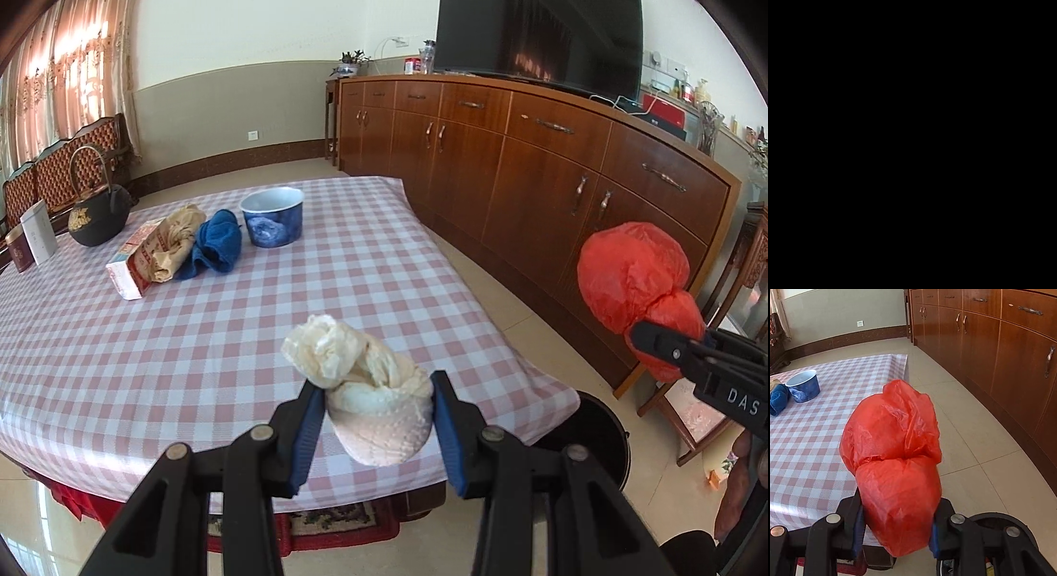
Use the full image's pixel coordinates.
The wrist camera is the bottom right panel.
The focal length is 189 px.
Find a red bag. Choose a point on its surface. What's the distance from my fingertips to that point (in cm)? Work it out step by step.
Where the fingertips would meet: pixel (895, 486), depth ≈ 12.9 cm
Red bag: pixel (895, 455), depth ≈ 9.7 cm
Ahead = object depth - fingertip depth = 9.7 - 12.9 = -3.2 cm
Right of the fingertips ≈ 0.0 cm
Down from the fingertips ≈ -2.5 cm
Distance = sqrt(ahead^2 + right^2 + down^2) = sqrt((-3.2)^2 + 0.0^2 + (-2.5)^2) = 4.1 cm
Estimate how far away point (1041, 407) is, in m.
0.609
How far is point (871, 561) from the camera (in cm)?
39.1
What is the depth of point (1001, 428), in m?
0.930
